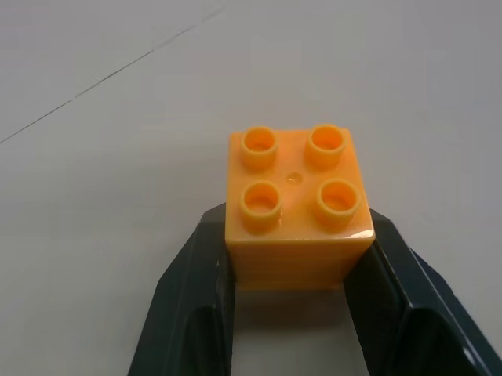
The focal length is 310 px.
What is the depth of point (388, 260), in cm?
6.4
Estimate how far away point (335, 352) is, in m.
0.078
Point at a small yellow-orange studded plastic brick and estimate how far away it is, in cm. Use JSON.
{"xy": [299, 225], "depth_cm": 6.8}
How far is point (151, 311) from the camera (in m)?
0.058
